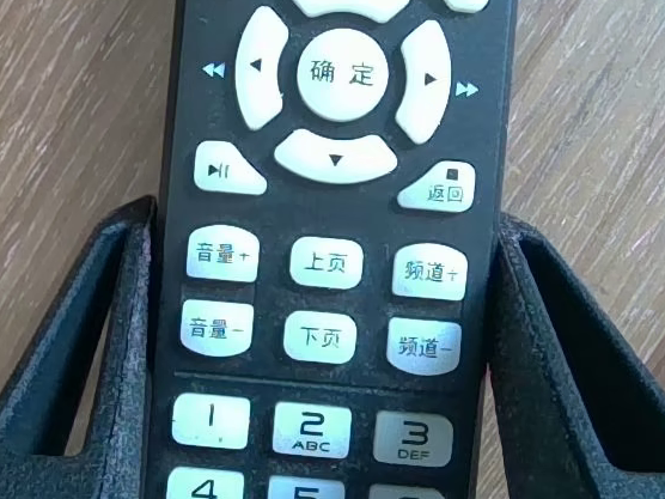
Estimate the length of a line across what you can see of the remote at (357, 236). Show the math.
True span ≈ 4.3 cm
Edge pixels: (158, 219), (493, 248)
Span in pixels = sqrt((493 - 158)^2 + (248 - 219)^2) = 336 px
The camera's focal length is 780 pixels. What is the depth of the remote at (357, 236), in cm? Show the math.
Distance from the camera = focal length * true span / span in pixels = 780 * 4.3 / 336 = 10.0 cm
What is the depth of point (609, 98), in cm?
13.9
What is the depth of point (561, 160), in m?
0.140
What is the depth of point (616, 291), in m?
0.139
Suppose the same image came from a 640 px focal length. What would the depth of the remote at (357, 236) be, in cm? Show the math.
Distance from the camera = focal length * true span / span in pixels = 640 * 4.3 / 336 = 8.2 cm
